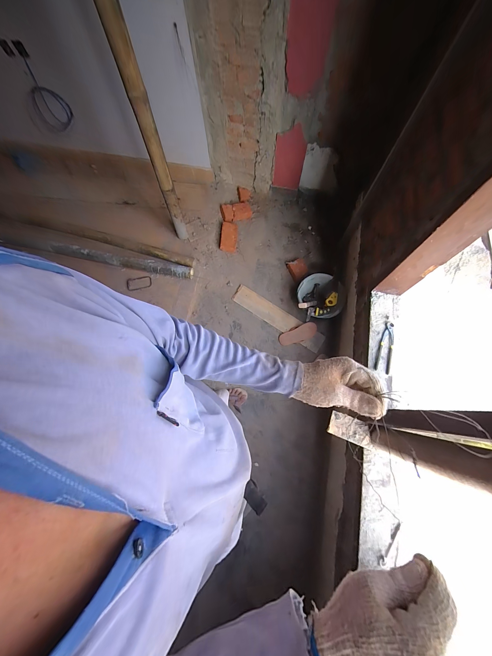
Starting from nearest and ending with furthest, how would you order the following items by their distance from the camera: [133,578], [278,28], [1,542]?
[1,542]
[133,578]
[278,28]

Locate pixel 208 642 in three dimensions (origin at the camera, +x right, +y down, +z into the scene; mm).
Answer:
(-43, 361, 267)

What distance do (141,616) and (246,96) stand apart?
1905mm

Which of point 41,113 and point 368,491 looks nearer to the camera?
point 368,491

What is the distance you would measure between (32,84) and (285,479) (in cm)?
256.7

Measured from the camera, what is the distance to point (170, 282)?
1.478 meters

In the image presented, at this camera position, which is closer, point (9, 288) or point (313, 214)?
point (9, 288)

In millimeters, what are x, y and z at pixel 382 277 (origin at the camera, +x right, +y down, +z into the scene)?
(574, -214, 983)

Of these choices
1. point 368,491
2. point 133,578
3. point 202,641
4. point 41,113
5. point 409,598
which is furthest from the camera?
point 41,113

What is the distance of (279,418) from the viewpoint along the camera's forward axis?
1.260 m

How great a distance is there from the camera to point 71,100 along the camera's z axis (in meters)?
1.343

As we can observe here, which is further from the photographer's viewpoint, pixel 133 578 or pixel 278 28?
pixel 278 28

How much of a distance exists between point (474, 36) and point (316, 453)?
155.9cm

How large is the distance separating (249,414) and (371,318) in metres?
0.785

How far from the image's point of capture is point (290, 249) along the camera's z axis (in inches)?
63.46

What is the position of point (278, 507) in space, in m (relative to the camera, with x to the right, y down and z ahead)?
(0.150, 0.836, 1.085)

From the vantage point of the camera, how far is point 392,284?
3.072ft

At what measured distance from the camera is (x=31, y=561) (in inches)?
4.71

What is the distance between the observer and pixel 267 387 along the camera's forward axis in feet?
1.228

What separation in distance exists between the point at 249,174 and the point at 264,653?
196.8 cm

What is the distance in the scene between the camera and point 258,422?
1.274 metres

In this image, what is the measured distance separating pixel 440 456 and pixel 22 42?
2.370 metres

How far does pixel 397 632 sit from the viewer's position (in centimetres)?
20.4
